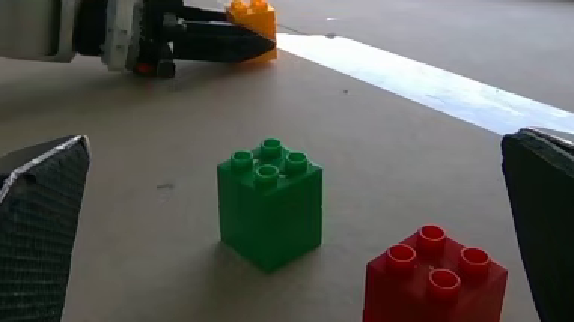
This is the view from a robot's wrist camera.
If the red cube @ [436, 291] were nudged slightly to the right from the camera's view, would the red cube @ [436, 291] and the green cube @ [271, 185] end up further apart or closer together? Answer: Further apart
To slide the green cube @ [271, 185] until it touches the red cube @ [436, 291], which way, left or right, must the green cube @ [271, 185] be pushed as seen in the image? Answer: Right
